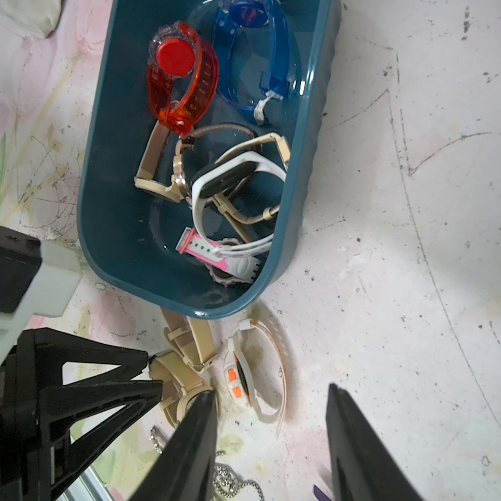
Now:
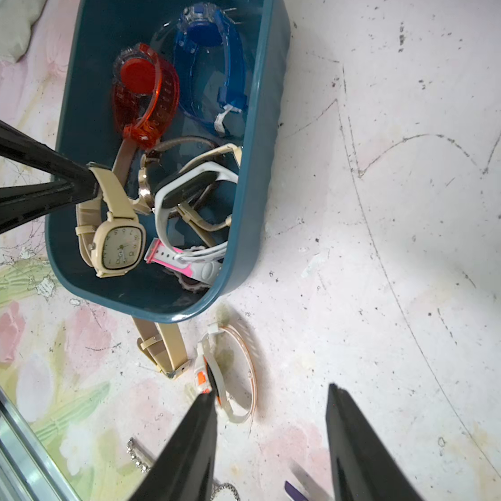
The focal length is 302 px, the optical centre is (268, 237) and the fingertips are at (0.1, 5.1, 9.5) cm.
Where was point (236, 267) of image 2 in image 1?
[277, 268]
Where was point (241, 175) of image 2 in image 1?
[289, 171]
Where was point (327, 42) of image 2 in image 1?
[381, 27]
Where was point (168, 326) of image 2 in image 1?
[198, 320]
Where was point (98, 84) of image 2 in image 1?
[133, 63]
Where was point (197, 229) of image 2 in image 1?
[232, 221]
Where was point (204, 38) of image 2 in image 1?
[245, 18]
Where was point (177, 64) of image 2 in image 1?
[216, 45]
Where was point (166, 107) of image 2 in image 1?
[205, 90]
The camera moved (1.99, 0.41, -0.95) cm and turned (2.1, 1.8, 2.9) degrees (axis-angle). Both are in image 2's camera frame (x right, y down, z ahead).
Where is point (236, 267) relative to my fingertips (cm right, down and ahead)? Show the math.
Match in image 1: (277, 268)
Lens distortion: small
Without the rotation = (277, 268) rotated by (-2.1, -1.8, -2.9) degrees = (269, 279)
Shift in x = 269 - 236 = 33 px
Pixels from centre = 269 - 268 = 1 px
Depth = (focal length * move right - pixels from centre * move ahead) / shift = (302 * 1.99 - 1 * (-0.95)) / 33 = (600.98 - (-0.95)) / 33 = 601.93 / 33 = 18.2 cm
Right of the camera = (x - centre x) * depth / focal length = (236 - 268) * 18.2 / 302 = -1.9 cm
Down from the camera = (y - centre y) * depth / focal length = (267 - 237) * 18.2 / 302 = 1.8 cm
Offset = (right, down, depth) - fingertips = (-1.9, 1.8, 18.2) - (0.1, 5.1, 9.5) = (-2.0, -3.3, 8.7) cm
Would closing now pinch that exact spot? no
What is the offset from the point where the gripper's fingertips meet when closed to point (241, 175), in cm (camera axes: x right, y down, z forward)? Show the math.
Match in image 1: (289, 171)
Lens distortion: small
Without the rotation = (289, 171) rotated by (-2.1, -1.8, -2.9) degrees = (276, 182)
Shift in x = 276 - 241 = 35 px
Pixels from centre = 276 - 268 = 8 px
Depth = (focal length * move right - pixels from centre * move ahead) / shift = (302 * 1.99 - 8 * (-0.95)) / 35 = (600.98 - (-7.6)) / 35 = 608.58 / 35 = 17.4 cm
Right of the camera ≈ -1.6 cm
Down from the camera ≈ -3.3 cm
Offset = (right, down, depth) - fingertips = (-1.6, -3.3, 17.4) - (0.1, 5.1, 9.5) = (-1.7, -8.4, 7.9) cm
Would closing now pinch that exact spot? no
